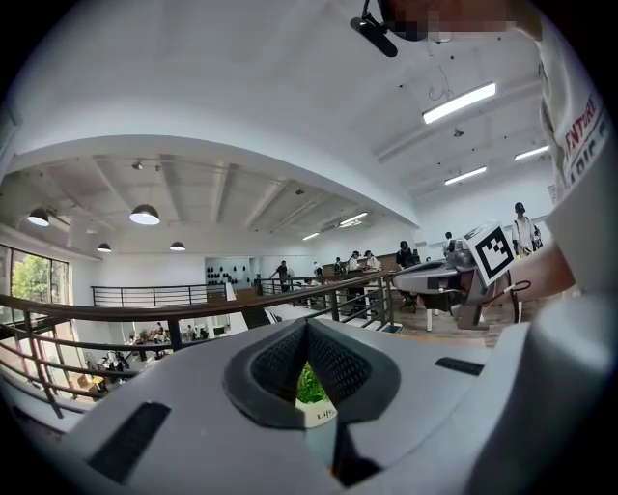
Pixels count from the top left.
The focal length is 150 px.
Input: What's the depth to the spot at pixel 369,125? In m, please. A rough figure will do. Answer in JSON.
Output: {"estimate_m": 2.2}
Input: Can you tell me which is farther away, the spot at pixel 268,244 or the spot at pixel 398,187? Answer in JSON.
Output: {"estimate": "spot at pixel 268,244"}
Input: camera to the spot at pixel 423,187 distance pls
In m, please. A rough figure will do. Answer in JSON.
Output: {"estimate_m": 3.8}
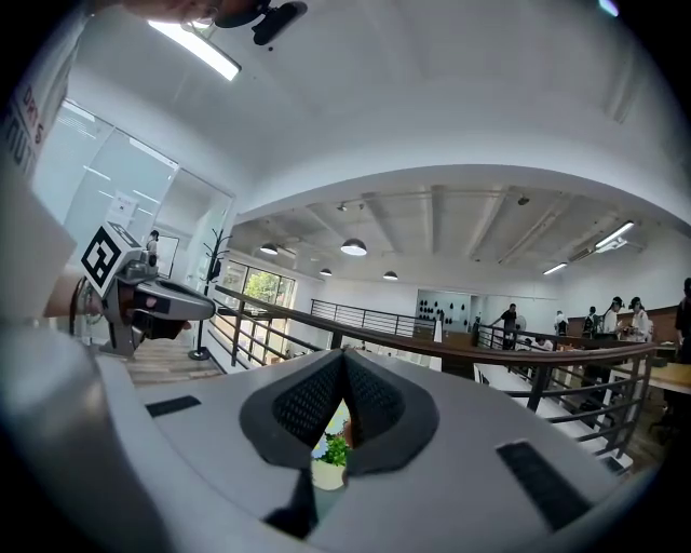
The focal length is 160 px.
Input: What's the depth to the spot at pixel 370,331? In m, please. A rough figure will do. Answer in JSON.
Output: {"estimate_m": 1.0}
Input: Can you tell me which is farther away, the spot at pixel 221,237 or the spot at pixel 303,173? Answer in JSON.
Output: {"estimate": "spot at pixel 221,237"}
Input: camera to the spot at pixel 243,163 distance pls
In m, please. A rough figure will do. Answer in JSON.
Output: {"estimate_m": 2.2}
